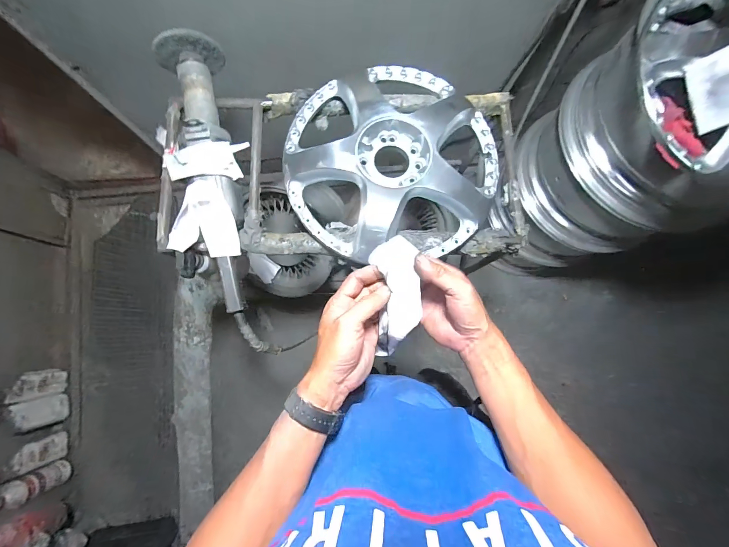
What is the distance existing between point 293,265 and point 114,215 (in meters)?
0.84

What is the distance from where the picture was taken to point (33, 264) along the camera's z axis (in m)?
1.10

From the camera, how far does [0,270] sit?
101.4 centimetres

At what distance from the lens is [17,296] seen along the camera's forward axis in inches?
42.87

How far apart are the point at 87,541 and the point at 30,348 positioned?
0.68 metres

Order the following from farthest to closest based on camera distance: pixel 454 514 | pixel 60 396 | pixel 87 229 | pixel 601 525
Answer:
pixel 87 229 → pixel 60 396 → pixel 601 525 → pixel 454 514

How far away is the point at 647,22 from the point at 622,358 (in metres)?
1.25

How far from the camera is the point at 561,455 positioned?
321mm

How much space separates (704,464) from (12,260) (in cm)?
245.3

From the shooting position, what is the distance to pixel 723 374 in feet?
3.88

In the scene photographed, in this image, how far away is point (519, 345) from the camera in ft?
4.09

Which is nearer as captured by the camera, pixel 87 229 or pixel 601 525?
pixel 601 525

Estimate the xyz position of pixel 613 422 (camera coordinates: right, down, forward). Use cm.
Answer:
(104.8, 62.8, 133.3)

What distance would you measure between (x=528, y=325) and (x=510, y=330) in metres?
0.07

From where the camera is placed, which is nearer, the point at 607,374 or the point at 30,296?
the point at 30,296

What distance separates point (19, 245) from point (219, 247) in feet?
3.33

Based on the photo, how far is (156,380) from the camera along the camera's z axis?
3.907ft

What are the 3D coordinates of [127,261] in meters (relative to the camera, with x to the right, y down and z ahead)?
(-0.975, -0.050, 1.304)

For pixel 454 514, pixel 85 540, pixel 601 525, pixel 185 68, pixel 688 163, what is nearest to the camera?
pixel 454 514

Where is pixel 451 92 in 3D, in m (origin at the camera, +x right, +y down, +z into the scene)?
(0.176, -0.366, 0.642)

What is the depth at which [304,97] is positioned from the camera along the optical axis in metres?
0.65

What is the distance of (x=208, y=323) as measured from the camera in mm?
1250

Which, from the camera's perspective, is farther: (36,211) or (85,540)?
(36,211)
